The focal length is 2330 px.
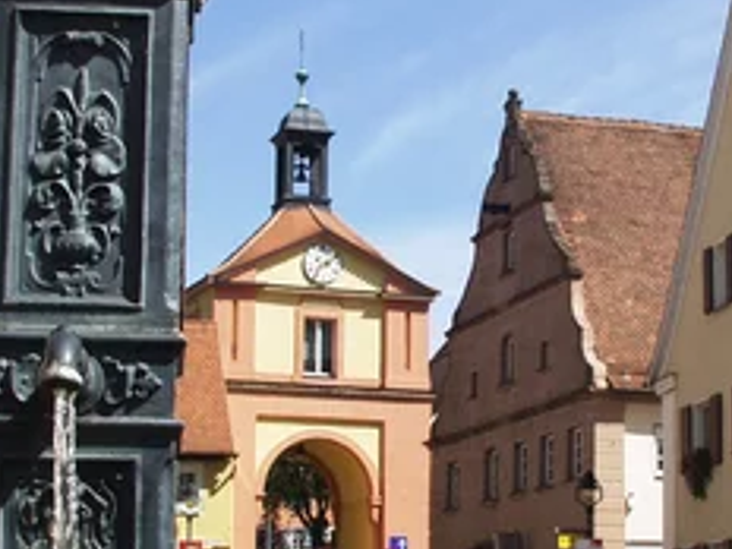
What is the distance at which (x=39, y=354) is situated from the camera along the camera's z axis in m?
8.94

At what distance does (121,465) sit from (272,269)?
49958mm

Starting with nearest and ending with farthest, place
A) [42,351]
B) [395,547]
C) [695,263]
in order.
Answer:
[42,351] → [695,263] → [395,547]

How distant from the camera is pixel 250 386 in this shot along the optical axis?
58404 millimetres

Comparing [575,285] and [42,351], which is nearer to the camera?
[42,351]

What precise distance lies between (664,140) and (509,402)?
6.34 meters

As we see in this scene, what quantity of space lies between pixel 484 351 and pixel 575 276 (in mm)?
6625

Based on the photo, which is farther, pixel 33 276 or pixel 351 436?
pixel 351 436

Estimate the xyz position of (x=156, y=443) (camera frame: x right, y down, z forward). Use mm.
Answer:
(-804, 647, 8999)

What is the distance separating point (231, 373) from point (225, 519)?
5225mm

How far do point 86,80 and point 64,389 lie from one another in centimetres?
131

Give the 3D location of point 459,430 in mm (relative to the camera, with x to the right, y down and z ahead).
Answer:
(2105, 3522, 52665)

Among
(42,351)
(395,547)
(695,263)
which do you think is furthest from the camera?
(395,547)

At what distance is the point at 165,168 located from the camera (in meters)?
9.35

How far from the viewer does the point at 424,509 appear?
5868cm

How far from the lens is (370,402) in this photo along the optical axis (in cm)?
5879

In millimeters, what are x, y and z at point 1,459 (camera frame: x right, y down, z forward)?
(-1379, 697, 8904)

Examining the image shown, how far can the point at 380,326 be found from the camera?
195 feet

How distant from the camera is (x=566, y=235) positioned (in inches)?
1783

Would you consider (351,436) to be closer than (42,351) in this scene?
No

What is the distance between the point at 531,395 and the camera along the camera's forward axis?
1844 inches

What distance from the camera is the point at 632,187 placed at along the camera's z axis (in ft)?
154

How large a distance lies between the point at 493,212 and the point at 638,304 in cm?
514
